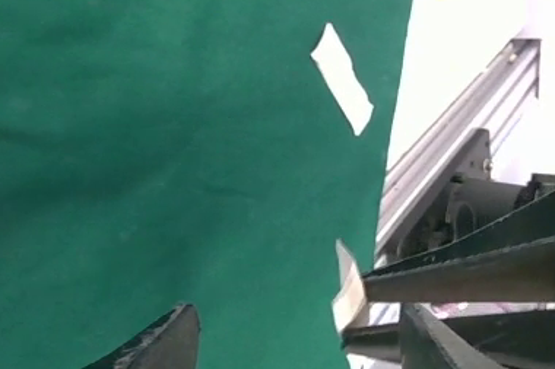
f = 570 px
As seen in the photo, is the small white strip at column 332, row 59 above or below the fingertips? Above
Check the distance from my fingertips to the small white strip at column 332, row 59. About 19.5cm
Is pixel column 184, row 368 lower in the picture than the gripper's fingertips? Yes
